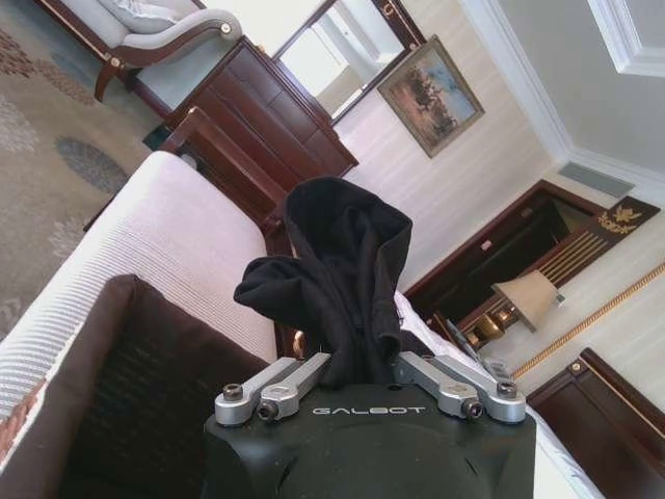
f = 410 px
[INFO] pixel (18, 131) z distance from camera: 1.54 m
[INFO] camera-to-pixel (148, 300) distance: 0.34 m
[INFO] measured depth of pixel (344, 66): 3.15 m
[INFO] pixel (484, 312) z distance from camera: 3.14 m
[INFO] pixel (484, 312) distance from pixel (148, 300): 3.12 m
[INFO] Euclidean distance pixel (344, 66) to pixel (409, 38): 0.54 m
